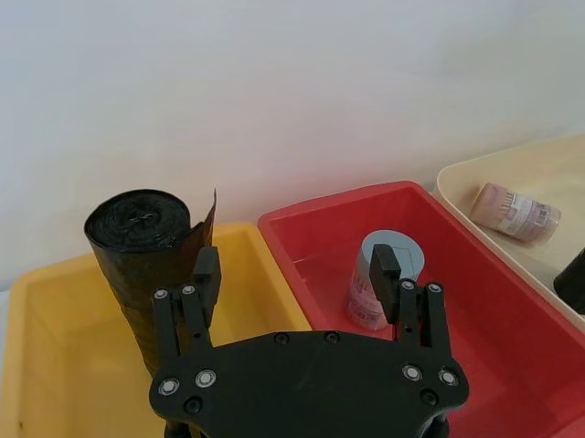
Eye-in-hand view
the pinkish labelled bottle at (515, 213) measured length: 97mm.
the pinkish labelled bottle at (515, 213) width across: 52mm.
